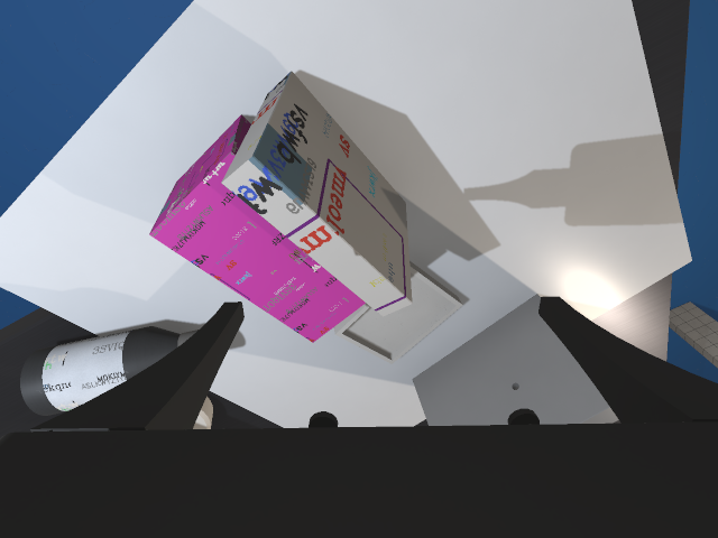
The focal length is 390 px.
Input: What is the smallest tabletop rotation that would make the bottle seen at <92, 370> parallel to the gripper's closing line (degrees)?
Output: 6
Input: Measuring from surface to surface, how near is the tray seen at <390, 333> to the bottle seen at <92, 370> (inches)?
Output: 4.1
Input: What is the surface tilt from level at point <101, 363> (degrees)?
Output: 53
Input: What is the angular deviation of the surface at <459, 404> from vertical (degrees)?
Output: 0
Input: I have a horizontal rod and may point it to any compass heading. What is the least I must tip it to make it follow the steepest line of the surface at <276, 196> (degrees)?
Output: 16
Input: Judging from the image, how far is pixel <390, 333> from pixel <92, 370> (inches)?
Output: 9.3
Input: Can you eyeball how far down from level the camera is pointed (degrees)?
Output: 53
